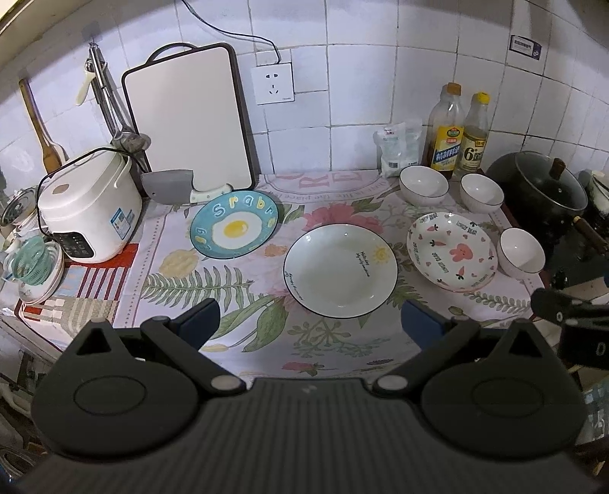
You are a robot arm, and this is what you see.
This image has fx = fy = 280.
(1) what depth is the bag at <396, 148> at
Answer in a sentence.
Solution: The bag at <396, 148> is at a depth of 638 mm.
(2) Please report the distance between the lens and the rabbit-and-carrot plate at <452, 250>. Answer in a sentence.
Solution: The depth of the rabbit-and-carrot plate at <452, 250> is 525 mm.
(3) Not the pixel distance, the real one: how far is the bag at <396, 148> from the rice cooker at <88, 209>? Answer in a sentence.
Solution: The 3D distance between the bag at <396, 148> and the rice cooker at <88, 209> comes to 713 mm.
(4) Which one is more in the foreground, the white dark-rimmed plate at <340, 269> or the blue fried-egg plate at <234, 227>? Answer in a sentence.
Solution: In the depth comparison of the white dark-rimmed plate at <340, 269> and the blue fried-egg plate at <234, 227>, the closer one is the white dark-rimmed plate.
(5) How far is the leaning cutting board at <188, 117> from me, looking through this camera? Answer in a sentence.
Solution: The z-distance from the camera to the leaning cutting board at <188, 117> is 565 mm.
